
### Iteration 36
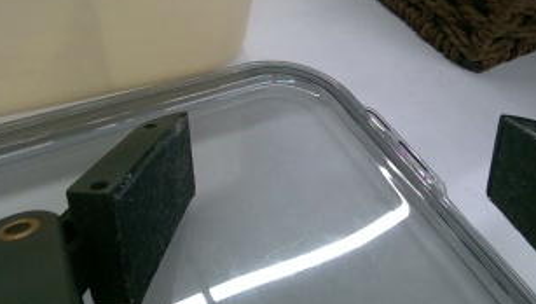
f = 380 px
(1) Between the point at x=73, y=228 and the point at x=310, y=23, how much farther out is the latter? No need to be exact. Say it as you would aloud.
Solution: Four inches

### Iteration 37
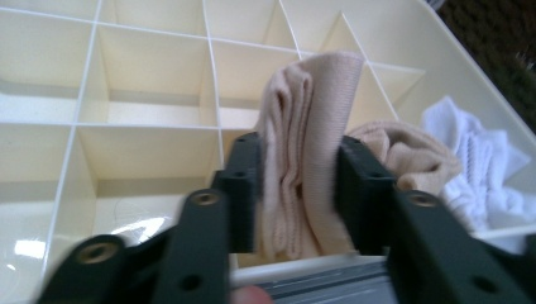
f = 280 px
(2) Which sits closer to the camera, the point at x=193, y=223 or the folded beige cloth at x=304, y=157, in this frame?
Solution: The point at x=193, y=223
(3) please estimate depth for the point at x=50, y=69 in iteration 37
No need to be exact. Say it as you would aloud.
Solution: Six inches
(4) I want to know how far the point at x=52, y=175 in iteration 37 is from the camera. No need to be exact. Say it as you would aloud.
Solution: Five inches
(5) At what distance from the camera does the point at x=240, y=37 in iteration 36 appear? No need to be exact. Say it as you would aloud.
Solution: Six inches
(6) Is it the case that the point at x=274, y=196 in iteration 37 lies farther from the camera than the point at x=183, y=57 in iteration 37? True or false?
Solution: False
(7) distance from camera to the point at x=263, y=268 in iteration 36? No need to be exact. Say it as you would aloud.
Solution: Four inches
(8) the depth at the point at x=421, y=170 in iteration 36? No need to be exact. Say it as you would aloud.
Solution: Five inches
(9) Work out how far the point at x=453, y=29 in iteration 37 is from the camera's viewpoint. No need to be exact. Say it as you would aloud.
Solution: Eleven inches
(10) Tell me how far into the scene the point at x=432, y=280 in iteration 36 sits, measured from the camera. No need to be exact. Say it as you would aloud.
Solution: Four inches
